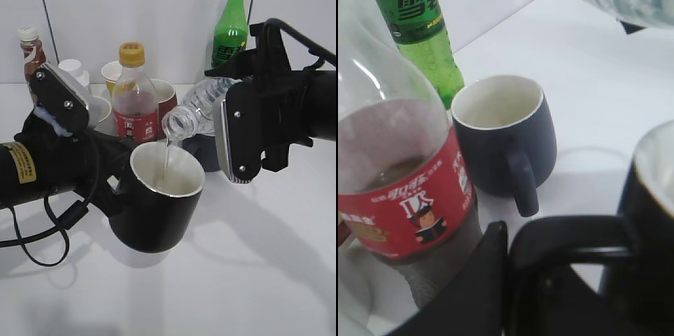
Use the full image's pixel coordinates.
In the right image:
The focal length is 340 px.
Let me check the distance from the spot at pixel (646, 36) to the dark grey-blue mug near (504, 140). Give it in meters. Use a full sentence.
The Euclidean distance from the spot at pixel (646, 36) to the dark grey-blue mug near (504, 140) measures 0.322 m.

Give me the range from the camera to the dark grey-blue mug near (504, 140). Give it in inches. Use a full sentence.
In this image, the depth of the dark grey-blue mug near (504, 140) is roughly 10.5 in.

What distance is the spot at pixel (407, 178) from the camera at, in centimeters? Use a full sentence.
The spot at pixel (407, 178) sits 13.4 cm from the camera.

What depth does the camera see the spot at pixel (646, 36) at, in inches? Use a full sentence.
From the viewpoint of this photo, the spot at pixel (646, 36) is 18.5 in away.

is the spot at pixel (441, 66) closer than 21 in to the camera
yes

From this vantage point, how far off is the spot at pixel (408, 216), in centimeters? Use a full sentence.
The distance from the camera to the spot at pixel (408, 216) is 14.5 cm.

